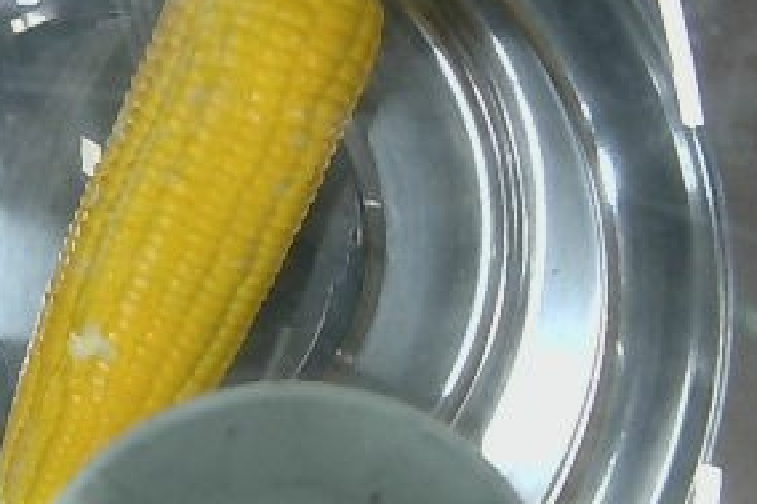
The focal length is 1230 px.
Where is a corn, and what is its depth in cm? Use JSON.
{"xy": [251, 78], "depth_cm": 26.6}
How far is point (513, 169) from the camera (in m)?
0.303
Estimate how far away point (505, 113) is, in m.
0.295
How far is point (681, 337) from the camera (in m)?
0.267
